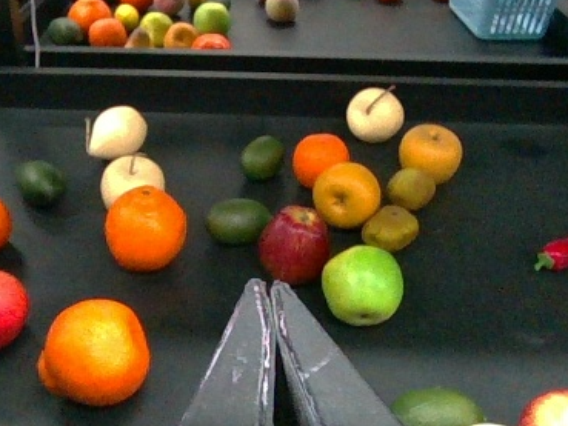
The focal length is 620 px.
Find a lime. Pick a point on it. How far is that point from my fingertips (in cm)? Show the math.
Where the fingertips would meet: at (260, 304), depth ≈ 10.0 cm
Lime: at (262, 159), depth ≈ 89.0 cm
Ahead = object depth − fingertip depth = 89.0 − 10.0 = 79.0 cm
Right of the fingertips ≈ 6.4 cm
Down from the fingertips ≈ -3.4 cm
Total distance = √(ahead² + right² + down²) = √(79.0² + 6.4² + (-3.4)²) = 79.3 cm
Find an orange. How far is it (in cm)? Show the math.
Position in the image: (94, 360)
Edge pixels: (80, 401), (114, 300)
Size in the image = √((114 − 80)² + (401 − 300)²) = 107 px
Real size ≈ 9.3 cm
Distance = focal length × real size ÷ size in the image = 620 × 9.3 ÷ 107 = 53.9 cm
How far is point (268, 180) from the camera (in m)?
0.911
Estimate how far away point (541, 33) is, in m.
1.491
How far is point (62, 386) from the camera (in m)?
0.550
